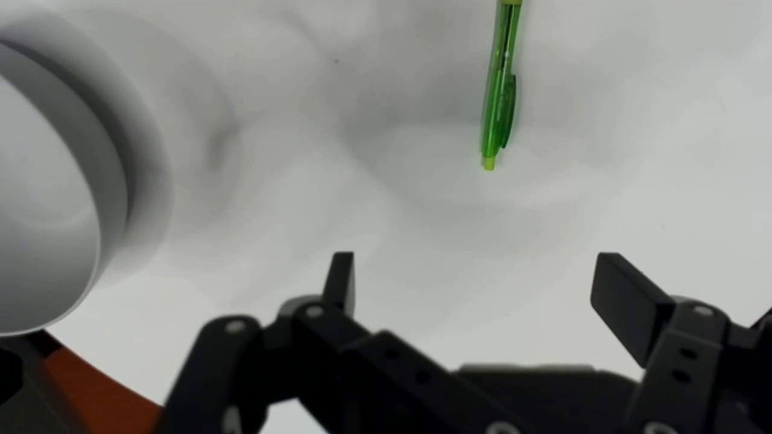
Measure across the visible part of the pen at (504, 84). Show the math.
Physical size ≈ 1.6 cm
Opposite edges: (487, 83), (516, 86)
Apparent size = √((516 - 487)² + (86 - 83)²) = 29 px
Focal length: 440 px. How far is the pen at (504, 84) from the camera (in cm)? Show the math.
Distance = focal length × physical size / apparent size = 440 × 1.6 / 29 = 24.3 cm
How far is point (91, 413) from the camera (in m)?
1.440
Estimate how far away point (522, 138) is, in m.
0.256
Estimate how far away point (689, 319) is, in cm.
11.1
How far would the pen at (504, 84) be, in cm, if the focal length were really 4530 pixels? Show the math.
Distance = focal length × physical size / apparent size = 4530 × 1.6 / 29 = 249.9 cm
